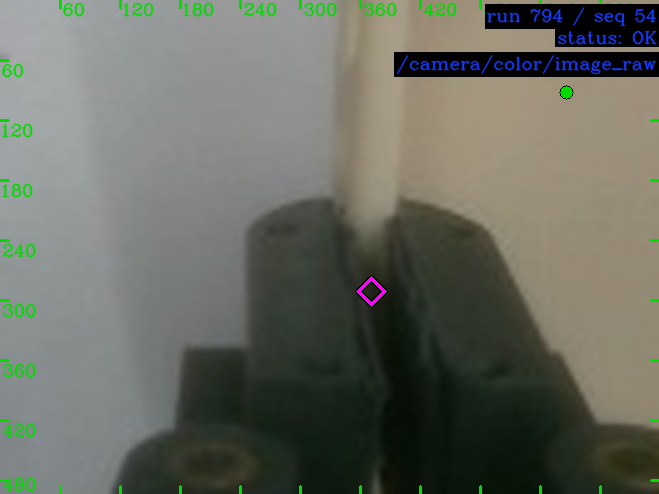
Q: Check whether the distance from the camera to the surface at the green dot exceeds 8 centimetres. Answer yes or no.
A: yes
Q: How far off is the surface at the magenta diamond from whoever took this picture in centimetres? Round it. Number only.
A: 11
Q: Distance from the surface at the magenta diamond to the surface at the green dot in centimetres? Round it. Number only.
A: 5
